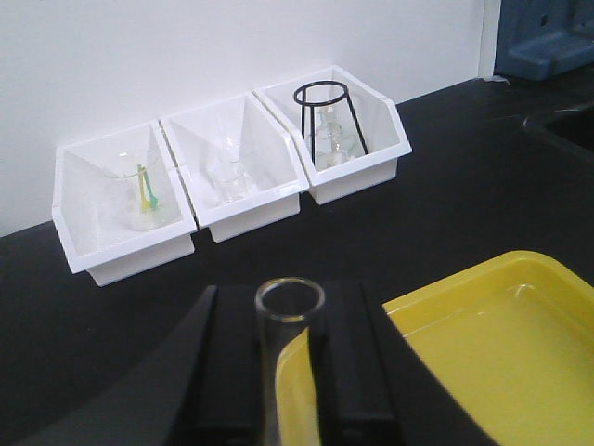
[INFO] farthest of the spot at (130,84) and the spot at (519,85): The spot at (519,85).
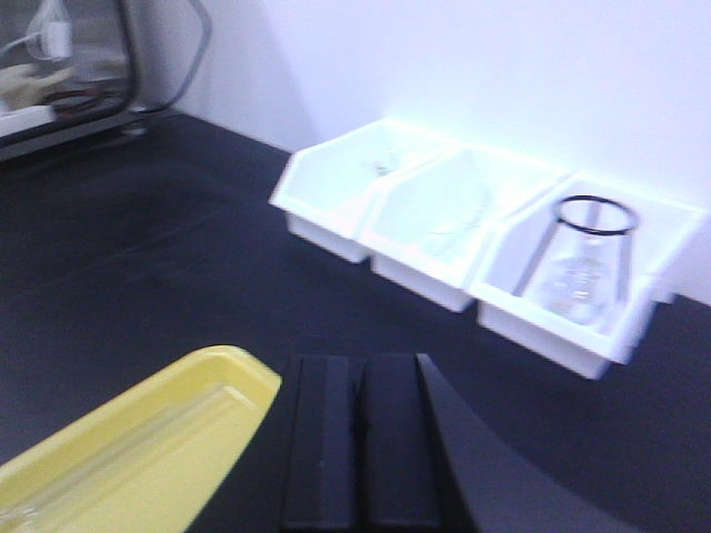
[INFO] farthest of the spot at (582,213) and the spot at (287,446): The spot at (582,213).
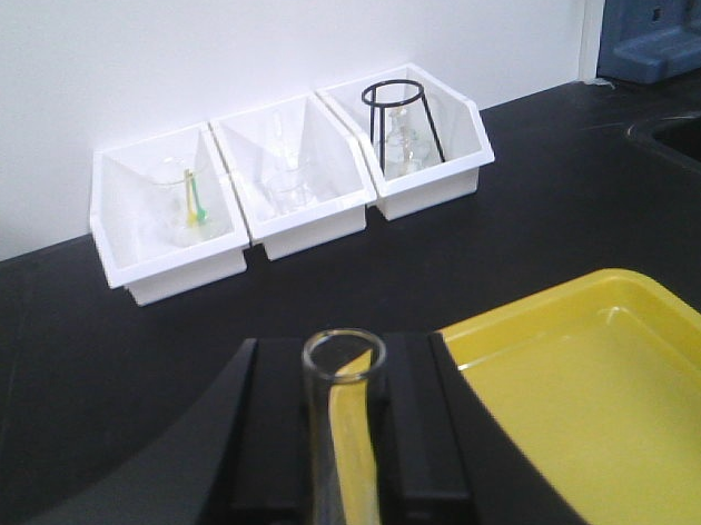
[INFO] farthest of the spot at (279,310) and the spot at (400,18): The spot at (400,18).
